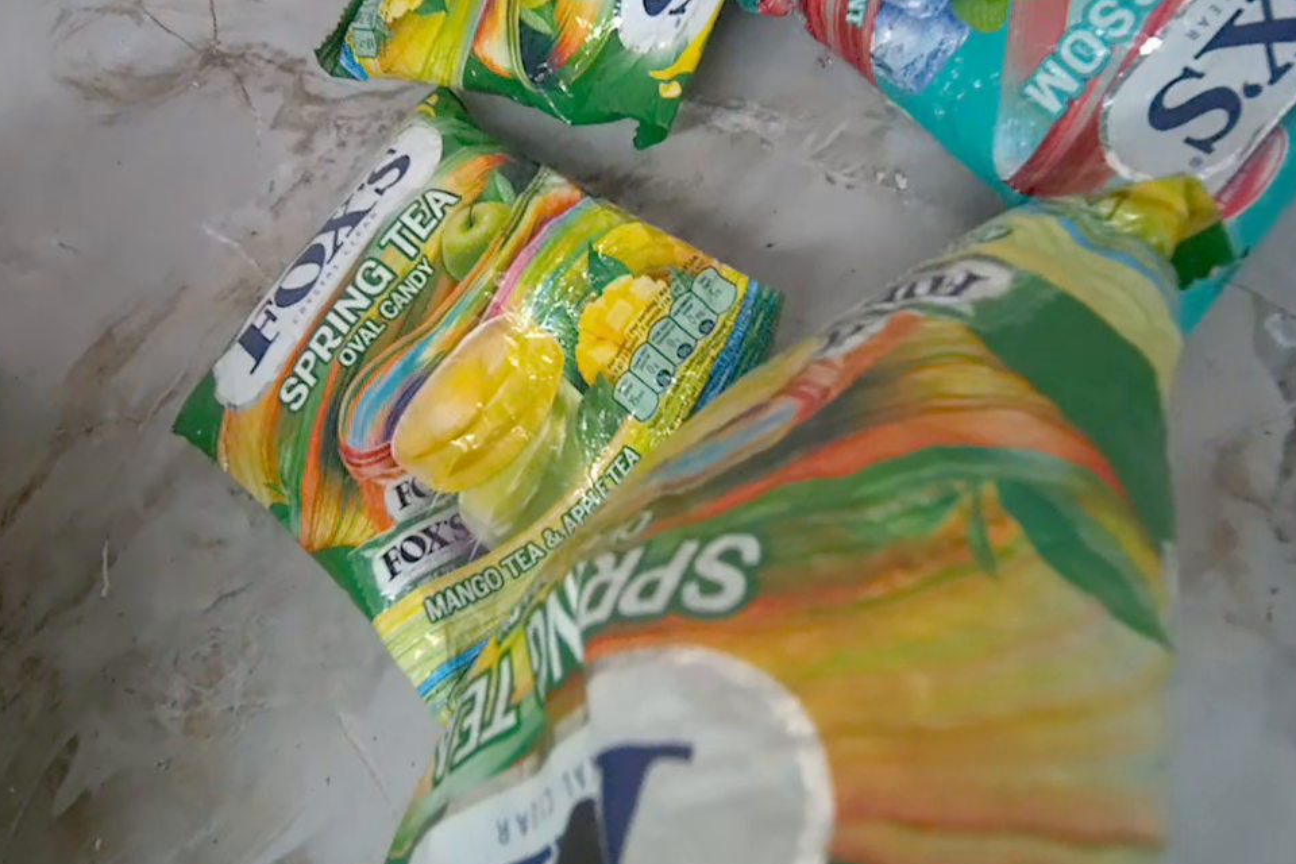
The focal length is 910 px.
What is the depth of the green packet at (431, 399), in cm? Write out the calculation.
Actual size: about 11.8 cm
Opposite edges: (300, 540), (613, 207)
Size in pixels = sqrt((613 - 300)^2 + (540 - 207)^2) = 457 px
Depth = focal length * actual size / size in pixels = 910 * 11.8 / 457 = 23.5 cm
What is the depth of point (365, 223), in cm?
26.2
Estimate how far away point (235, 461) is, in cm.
26.1
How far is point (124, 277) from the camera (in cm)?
34.6
